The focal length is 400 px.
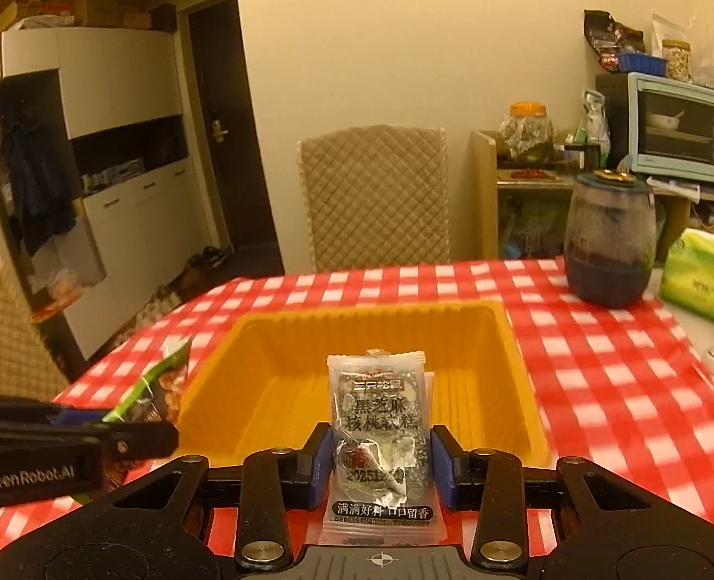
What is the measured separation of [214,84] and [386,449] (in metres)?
3.372

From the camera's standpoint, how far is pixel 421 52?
1.160 m

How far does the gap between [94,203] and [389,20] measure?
1838 millimetres

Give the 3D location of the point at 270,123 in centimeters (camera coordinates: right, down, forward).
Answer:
(-31.2, -59.7, 134.2)

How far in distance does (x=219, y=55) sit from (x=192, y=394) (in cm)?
321.4

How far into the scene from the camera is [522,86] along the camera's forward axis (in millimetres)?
1138

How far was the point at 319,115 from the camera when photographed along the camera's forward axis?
1305 millimetres

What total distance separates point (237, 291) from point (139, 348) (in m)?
0.191

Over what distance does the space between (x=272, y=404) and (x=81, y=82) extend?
245.4 cm

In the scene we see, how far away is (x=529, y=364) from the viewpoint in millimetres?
378

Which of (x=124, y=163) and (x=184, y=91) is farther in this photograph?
(x=184, y=91)

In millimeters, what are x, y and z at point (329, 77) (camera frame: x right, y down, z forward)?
(-100, -724, 1245)

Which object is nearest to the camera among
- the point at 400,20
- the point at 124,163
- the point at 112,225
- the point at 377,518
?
the point at 377,518

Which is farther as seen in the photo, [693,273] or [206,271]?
[206,271]

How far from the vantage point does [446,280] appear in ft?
1.907

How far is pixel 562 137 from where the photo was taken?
3.771 feet

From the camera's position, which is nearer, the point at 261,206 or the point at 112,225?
the point at 112,225

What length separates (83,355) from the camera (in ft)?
6.032

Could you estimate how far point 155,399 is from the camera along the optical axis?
0.600ft

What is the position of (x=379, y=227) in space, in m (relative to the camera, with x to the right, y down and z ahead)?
(0.065, -0.186, 1.194)

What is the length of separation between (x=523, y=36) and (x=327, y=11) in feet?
2.143

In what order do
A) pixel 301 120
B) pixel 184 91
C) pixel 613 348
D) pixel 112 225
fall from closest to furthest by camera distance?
pixel 613 348, pixel 301 120, pixel 112 225, pixel 184 91

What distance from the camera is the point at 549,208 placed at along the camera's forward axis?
4.207 ft
